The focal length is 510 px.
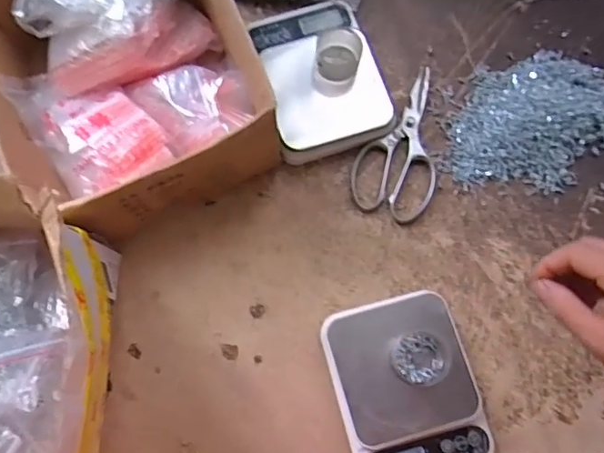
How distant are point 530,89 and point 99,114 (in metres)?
0.519

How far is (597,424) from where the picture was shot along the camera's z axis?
1.858 feet

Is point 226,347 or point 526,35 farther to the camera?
point 526,35

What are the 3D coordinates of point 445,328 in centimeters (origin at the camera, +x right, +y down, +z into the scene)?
(15.2, 10.9, 54.4)

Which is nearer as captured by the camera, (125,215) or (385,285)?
(125,215)

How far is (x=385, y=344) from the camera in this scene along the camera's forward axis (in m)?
0.535

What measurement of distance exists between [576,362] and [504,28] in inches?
17.13

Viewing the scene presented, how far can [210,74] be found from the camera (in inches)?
23.45

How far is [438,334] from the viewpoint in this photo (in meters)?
0.540

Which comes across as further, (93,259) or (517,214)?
(517,214)

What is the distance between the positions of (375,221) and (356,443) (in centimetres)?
25.0

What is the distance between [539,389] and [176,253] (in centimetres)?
43.8

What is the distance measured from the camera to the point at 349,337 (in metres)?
0.540

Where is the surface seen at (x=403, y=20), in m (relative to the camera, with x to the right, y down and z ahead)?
(0.136, -0.277, 0.700)

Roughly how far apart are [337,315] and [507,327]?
0.199m

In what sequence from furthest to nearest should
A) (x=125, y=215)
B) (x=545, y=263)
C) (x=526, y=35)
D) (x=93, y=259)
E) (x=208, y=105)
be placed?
(x=526, y=35) → (x=208, y=105) → (x=125, y=215) → (x=93, y=259) → (x=545, y=263)

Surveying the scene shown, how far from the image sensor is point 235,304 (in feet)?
1.930

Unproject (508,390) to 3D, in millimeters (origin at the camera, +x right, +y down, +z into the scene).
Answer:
(229, 183, 570)

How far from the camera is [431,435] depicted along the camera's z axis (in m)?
0.524

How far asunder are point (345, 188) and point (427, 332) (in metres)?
0.196

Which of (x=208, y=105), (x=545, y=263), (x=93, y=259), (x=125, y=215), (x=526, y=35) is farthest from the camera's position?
(x=526, y=35)

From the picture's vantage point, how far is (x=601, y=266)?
354mm

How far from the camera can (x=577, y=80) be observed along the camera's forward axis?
66.7cm
